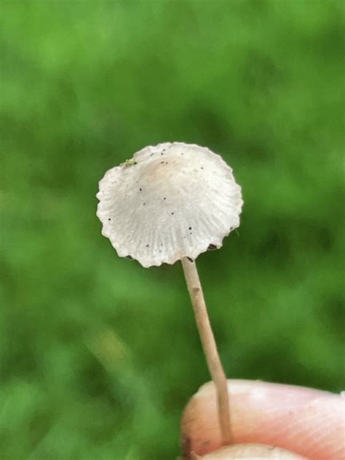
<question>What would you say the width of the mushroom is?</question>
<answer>18mm</answer>
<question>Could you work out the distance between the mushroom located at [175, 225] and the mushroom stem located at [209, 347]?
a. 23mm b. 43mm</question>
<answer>a</answer>
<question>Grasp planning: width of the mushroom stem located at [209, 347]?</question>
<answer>2mm</answer>
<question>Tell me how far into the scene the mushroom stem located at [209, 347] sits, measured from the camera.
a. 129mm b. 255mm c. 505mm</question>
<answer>a</answer>
